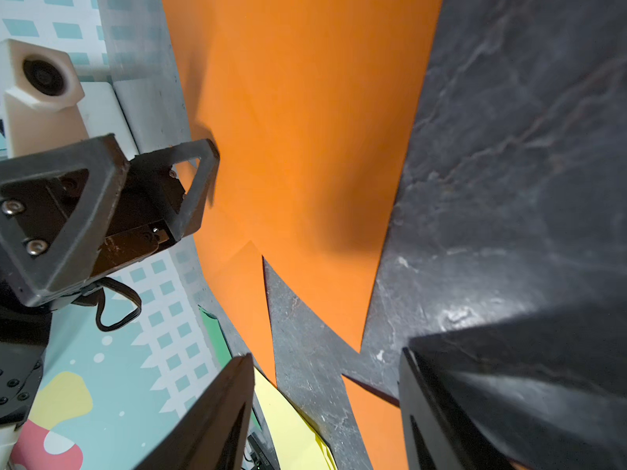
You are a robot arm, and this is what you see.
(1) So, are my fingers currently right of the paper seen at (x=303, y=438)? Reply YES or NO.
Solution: YES
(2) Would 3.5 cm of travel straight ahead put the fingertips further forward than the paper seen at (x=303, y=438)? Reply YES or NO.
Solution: NO
